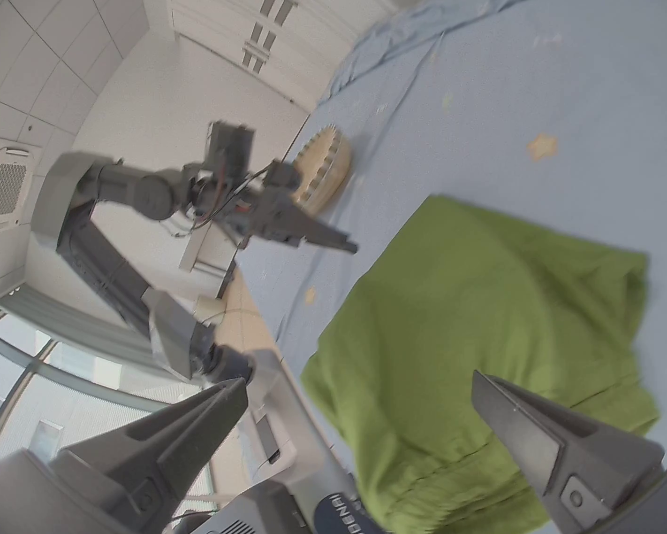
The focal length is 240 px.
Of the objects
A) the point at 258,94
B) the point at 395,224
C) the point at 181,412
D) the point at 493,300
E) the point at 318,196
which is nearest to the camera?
the point at 181,412

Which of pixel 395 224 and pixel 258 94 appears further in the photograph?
pixel 258 94

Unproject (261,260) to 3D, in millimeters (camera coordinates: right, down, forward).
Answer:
(-239, -20, 794)

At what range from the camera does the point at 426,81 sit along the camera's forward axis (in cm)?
41.8

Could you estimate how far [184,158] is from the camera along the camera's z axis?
89.98 inches

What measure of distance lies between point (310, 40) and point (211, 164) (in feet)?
5.669

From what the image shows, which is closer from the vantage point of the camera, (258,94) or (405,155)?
(405,155)

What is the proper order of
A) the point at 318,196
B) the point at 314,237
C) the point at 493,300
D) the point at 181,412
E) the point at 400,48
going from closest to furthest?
the point at 181,412 → the point at 493,300 → the point at 314,237 → the point at 318,196 → the point at 400,48

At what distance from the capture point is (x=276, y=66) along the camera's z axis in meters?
1.693

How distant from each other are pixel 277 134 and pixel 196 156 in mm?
917

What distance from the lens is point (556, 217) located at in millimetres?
162

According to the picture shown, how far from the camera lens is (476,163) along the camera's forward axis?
0.836 ft

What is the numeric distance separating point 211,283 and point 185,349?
335.2cm

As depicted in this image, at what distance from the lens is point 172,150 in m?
2.208

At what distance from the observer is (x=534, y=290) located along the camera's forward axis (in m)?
0.148

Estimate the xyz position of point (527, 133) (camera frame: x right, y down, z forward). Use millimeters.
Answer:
(221, -155, 205)

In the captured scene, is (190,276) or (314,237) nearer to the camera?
(314,237)

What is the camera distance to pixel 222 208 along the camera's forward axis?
0.252 meters

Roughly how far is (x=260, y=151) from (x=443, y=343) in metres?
2.860

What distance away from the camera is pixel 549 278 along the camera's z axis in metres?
0.148

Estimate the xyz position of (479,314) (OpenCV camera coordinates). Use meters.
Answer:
(0.122, 0.041, 0.182)

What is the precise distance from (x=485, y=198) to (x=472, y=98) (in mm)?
203

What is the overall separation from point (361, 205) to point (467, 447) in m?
0.379
